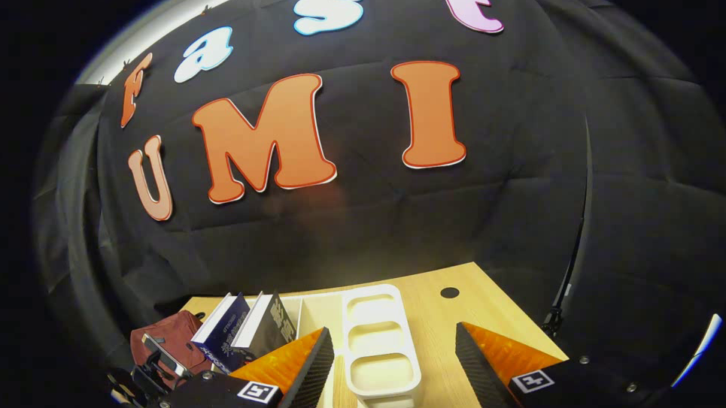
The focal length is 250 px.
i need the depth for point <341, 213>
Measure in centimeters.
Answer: 61.0
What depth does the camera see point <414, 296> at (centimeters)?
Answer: 61.5
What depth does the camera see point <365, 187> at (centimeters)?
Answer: 58.4
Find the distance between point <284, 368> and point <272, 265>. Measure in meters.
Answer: 0.640
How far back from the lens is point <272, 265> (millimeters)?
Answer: 670
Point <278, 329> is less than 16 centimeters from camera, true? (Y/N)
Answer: N
